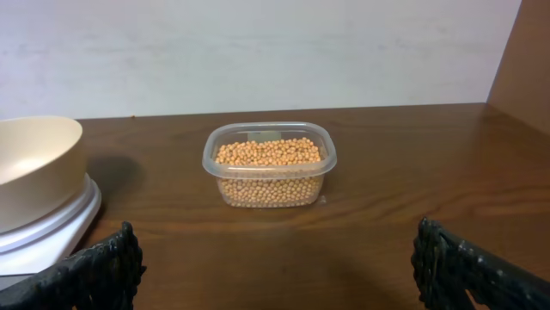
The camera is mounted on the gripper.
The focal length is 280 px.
Direction to move the gripper sideways, away from the bowl at column 52, row 179: right.
In image terms, the vertical direction the bowl at column 52, row 179 must move to reach the scale at column 39, row 244 is down.
Relative to the gripper, the scale at column 39, row 244 is on the left.
